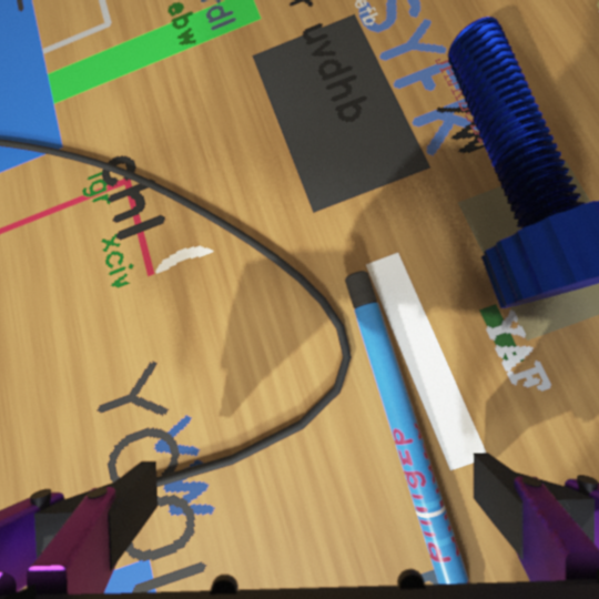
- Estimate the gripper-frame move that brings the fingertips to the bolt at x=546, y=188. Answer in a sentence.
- Travel 3 in right, 4 in up and 0 in back.
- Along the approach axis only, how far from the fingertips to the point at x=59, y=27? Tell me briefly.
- About 3 in.
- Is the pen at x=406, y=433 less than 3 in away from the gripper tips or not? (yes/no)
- Yes
